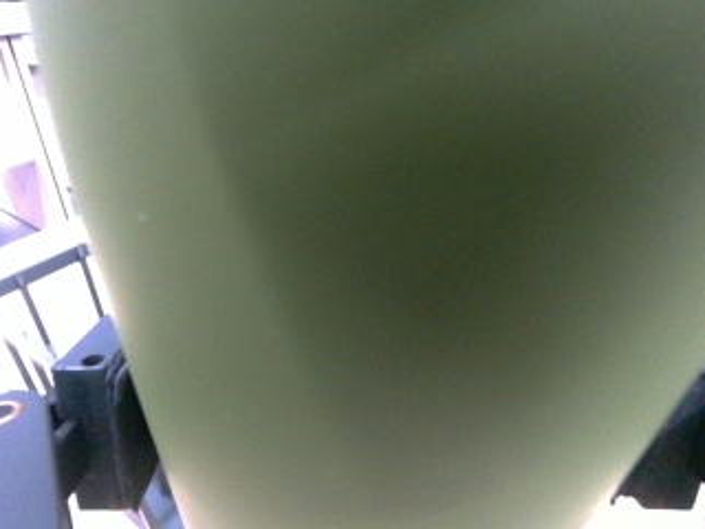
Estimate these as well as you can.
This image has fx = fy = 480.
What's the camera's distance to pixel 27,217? 69.5 in
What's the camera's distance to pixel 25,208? 68.0 in
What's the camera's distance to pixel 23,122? 55.4 in
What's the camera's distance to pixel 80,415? 2.6 in
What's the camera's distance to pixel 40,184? 61.2 in
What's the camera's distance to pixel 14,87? 52.6 in
